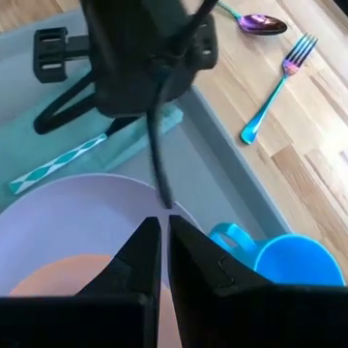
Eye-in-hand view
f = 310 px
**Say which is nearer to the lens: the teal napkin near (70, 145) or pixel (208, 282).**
pixel (208, 282)

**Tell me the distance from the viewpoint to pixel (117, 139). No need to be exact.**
368 millimeters

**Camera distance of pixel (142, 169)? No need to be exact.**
368 millimeters

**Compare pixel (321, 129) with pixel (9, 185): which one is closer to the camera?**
pixel (9, 185)

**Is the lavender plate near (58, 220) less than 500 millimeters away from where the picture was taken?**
yes

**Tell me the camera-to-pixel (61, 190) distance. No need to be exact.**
315 millimeters

